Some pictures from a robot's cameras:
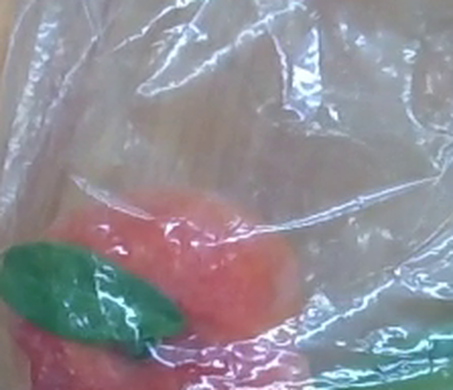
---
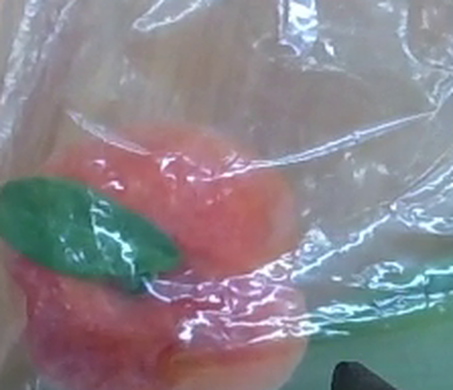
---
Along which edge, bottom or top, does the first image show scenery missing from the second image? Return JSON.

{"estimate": "top"}

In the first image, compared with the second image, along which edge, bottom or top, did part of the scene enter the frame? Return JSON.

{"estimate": "top"}

